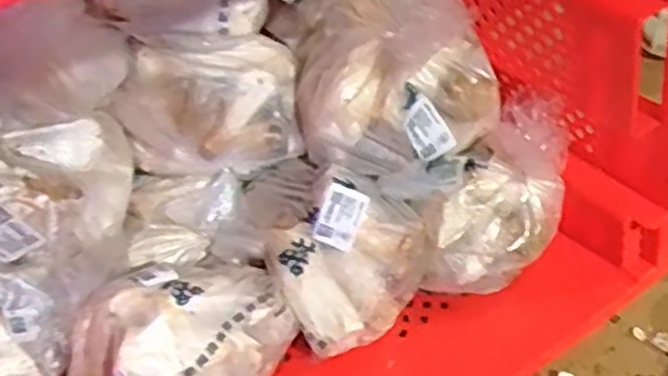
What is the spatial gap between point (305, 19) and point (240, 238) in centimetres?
17.1

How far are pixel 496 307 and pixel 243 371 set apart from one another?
0.688ft

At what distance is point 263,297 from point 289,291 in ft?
0.10

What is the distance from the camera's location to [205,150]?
0.59 m

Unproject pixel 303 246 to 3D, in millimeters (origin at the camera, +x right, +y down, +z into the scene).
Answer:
(-20, 44, 581)

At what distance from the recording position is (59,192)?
0.54 meters

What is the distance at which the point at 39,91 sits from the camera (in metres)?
0.51

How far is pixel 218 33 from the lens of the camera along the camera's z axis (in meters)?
0.55

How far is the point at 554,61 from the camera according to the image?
0.55 m

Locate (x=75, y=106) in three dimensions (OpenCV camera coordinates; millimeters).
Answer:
(-160, -52, 531)

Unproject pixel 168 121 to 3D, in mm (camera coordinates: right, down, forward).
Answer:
(-110, -46, 566)

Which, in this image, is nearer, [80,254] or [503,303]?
[80,254]

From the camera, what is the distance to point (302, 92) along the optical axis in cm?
57.7

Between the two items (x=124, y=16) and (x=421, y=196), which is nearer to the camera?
(x=124, y=16)

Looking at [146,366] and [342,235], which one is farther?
[342,235]

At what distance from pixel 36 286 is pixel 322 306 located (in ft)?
0.63

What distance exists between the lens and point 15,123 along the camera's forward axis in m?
0.54

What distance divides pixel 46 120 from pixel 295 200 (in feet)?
0.56

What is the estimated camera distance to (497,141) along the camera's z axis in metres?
0.58

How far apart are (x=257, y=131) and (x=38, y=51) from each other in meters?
0.15

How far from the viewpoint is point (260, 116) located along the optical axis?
1.894 feet
